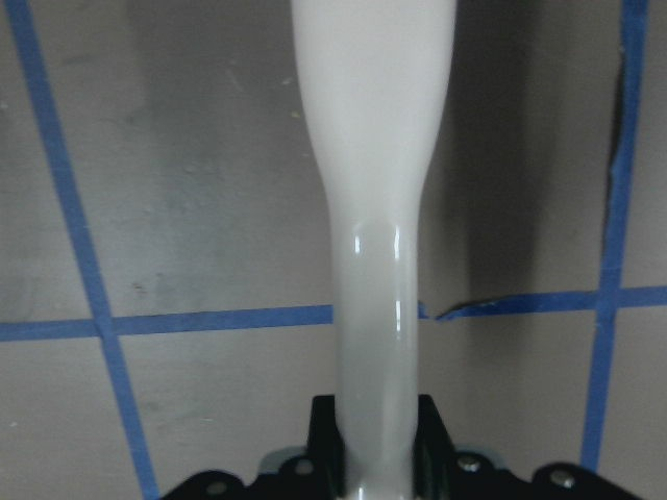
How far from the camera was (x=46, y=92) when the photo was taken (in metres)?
0.198

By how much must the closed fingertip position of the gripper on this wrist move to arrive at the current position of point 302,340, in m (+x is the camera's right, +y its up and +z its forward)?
(-0.028, 0.015, 0.073)

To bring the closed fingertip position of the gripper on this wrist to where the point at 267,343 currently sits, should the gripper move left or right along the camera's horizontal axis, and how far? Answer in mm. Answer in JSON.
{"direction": "left", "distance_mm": 45}

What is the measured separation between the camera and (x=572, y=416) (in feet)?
0.799

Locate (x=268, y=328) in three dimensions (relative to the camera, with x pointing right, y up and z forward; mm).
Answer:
(-32, -37, 232)

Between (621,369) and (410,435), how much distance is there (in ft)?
0.521

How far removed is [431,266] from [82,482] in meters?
0.228

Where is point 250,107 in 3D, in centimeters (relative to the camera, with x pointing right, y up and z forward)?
(-3.4, 5.9, 19.8)

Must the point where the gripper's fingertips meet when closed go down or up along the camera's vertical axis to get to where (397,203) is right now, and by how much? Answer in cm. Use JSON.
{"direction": "up", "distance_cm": 6.9}

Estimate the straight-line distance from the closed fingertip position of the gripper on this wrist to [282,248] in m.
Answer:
0.090

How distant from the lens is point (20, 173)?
0.210 m

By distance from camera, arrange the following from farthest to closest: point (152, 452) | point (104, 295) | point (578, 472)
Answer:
point (152, 452) > point (104, 295) > point (578, 472)

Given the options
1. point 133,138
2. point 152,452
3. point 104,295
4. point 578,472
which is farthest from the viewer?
point 152,452

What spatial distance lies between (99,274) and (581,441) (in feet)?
0.831

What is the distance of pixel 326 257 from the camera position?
0.219m

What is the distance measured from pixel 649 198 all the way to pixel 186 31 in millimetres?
202

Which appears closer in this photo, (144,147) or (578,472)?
(578,472)

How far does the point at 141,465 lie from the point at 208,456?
0.039m

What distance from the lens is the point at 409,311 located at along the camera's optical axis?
0.123 meters

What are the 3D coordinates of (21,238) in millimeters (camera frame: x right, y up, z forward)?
(-144, 6, 221)

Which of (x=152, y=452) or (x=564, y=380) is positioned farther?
(x=152, y=452)

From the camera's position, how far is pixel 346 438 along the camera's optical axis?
12.7 centimetres

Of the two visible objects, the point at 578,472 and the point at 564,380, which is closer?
the point at 578,472

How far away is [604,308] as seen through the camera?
222 millimetres

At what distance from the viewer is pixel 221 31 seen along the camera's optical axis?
0.618 feet

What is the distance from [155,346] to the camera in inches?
9.36

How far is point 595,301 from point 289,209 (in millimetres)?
146
